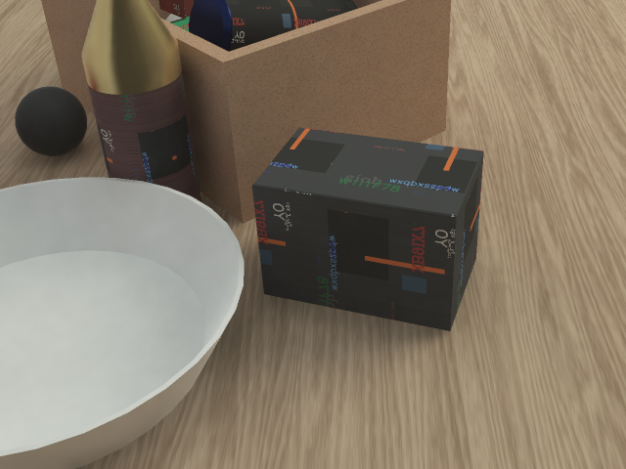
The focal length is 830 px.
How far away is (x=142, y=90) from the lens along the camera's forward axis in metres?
0.51

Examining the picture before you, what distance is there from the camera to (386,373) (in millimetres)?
451

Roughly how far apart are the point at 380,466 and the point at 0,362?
0.22m

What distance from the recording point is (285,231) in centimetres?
47.8

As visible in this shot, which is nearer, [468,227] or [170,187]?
[468,227]

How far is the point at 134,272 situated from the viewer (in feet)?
1.75

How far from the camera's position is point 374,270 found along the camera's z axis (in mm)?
470

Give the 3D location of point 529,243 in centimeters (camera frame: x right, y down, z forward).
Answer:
(14.1, 0.6, 54.2)

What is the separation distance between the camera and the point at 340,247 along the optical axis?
47.0cm

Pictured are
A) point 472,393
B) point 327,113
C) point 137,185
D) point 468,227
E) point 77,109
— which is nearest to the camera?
point 472,393

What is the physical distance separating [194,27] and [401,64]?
0.15 metres

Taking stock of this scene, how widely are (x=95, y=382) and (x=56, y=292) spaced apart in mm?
91

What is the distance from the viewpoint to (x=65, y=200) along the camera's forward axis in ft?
1.81

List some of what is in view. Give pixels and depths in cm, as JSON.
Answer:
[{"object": "ball", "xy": [51, 121], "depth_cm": 64.0}]

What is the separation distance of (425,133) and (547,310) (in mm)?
221

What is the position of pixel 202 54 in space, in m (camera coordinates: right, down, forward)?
(-0.070, -0.115, 0.528)

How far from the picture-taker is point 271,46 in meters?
0.53

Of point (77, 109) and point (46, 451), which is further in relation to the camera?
point (77, 109)
